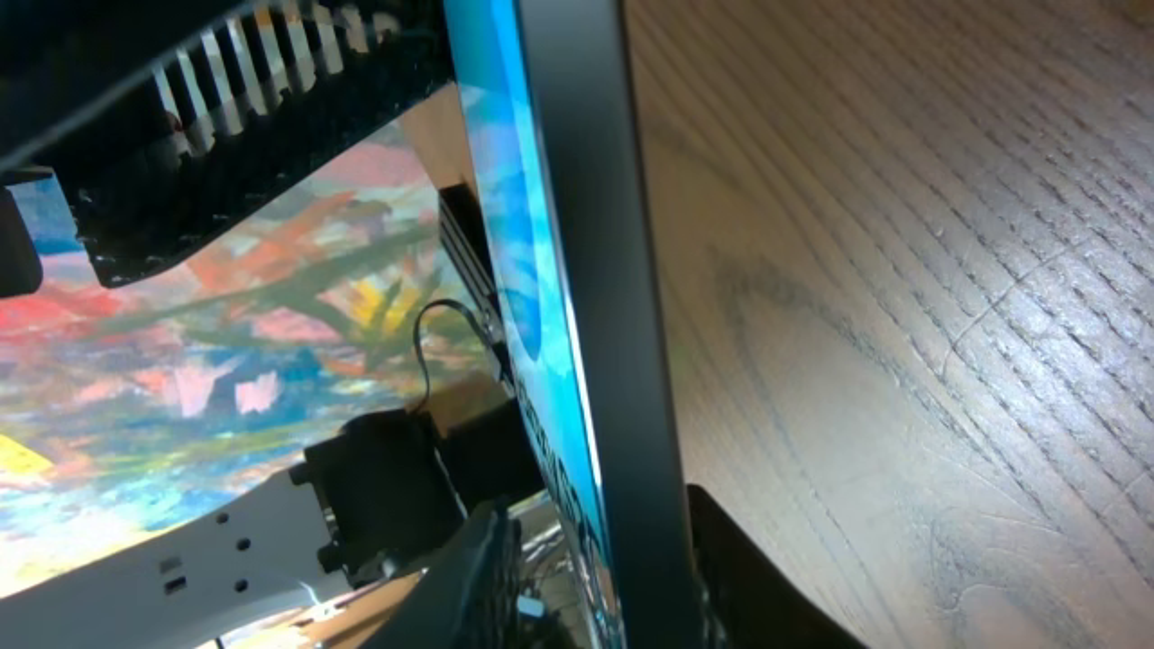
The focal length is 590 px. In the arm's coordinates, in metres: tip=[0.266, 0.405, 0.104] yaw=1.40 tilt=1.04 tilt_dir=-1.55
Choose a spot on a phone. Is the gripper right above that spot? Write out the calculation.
Phone: pixel (586, 271)
Where the gripper would land: (974, 331)
Gap right in the picture ≈ 0.017 m, ignoring height (the point only appears left of the landing spot because of the viewpoint)
Gap up in the picture ≈ 0.060 m
Picture right, in the arm's axes = (cos(yaw), sin(yaw)) = (cos(1.40), sin(1.40)) = (0.170, 0.985)
Picture up, in the arm's axes = (-sin(yaw), cos(yaw)) = (-0.985, 0.170)
Move = gap right × picture right + gap up × picture up = 0.017 × (0.170, 0.985) + 0.060 × (-0.985, 0.170) = (-0.056, 0.027) m
New position = tip + move = (0.266, 0.405) + (-0.056, 0.027) = (0.210, 0.432) m
Distance to move = √((-0.056)² + 0.027²) = 0.062 m
Lined up (within 0.02 m)? 0.062 ≥ 0.02, so no
